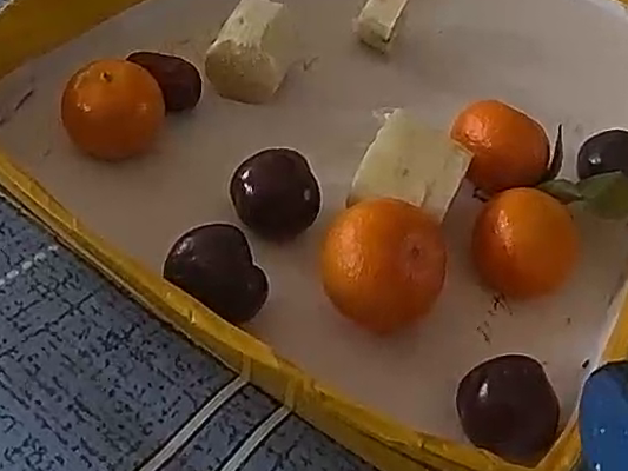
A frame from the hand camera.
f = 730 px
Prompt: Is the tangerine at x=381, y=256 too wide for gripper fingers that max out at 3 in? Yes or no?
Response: no

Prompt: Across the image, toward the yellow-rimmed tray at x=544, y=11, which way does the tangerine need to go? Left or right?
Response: right

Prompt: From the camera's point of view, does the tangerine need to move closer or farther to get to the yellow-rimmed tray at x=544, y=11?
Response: farther

